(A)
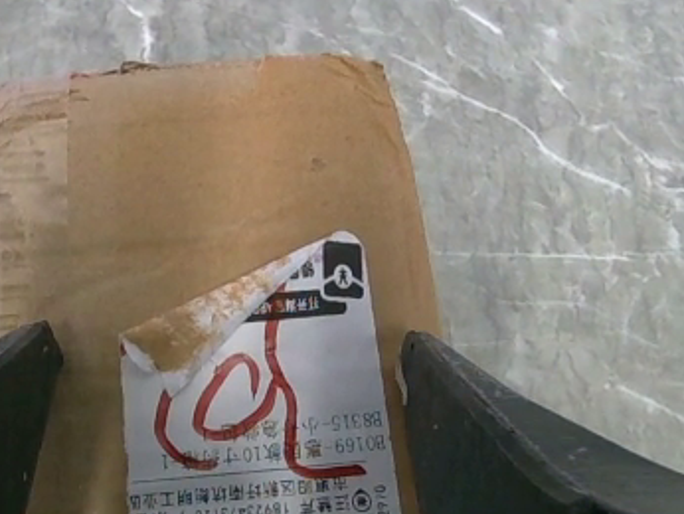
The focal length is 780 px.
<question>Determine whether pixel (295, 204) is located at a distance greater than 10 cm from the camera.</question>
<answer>Yes.</answer>
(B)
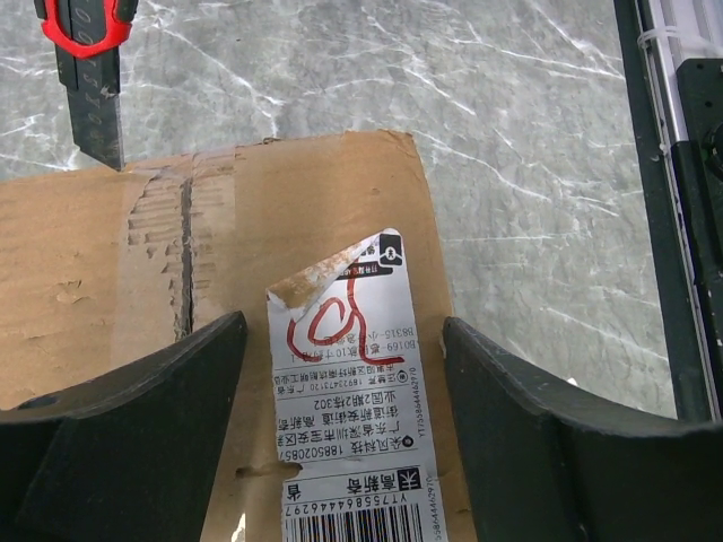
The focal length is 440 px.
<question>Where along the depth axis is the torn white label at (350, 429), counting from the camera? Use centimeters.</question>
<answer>14.4 cm.</answer>
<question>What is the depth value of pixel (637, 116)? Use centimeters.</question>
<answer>39.3 cm.</answer>
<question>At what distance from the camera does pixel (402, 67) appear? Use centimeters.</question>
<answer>42.0 cm.</answer>
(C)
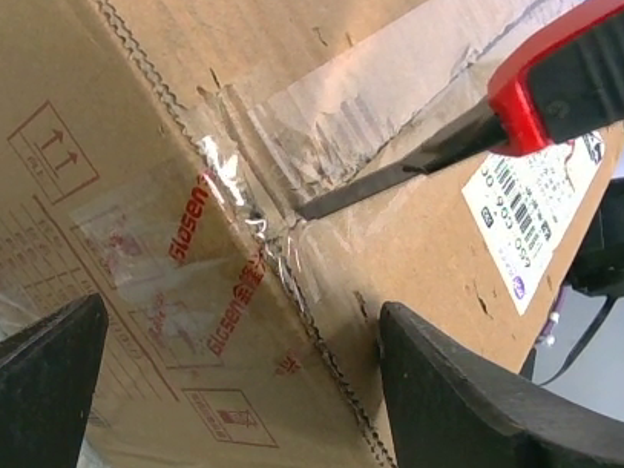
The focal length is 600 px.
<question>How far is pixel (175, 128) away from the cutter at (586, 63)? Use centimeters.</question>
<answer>7.2 cm.</answer>
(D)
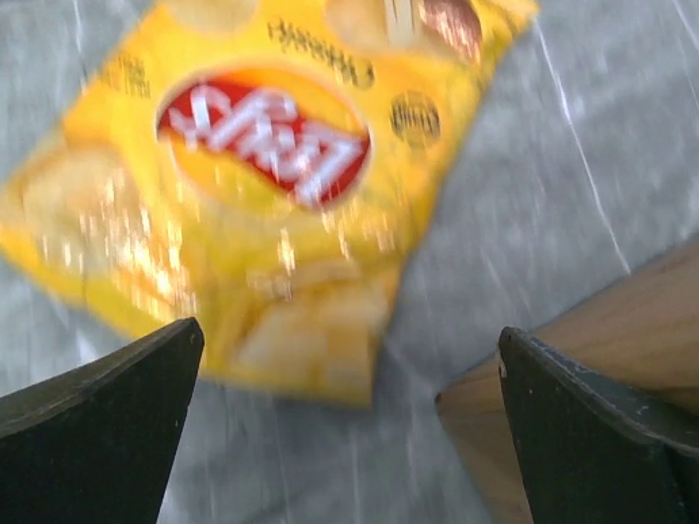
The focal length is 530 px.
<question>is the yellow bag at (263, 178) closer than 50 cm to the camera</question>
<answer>Yes.</answer>
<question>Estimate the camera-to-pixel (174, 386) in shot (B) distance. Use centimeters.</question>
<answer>9.6 cm.</answer>
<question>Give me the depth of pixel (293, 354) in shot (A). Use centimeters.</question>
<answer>14.8 cm.</answer>
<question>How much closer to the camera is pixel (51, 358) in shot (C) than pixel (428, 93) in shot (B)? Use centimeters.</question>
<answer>29.9 cm.</answer>
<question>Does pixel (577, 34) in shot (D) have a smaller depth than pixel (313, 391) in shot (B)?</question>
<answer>No.</answer>
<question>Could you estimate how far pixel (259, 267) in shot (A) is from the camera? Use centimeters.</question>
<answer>15.2 cm.</answer>
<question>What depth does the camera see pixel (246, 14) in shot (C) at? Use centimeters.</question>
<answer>13.7 cm.</answer>
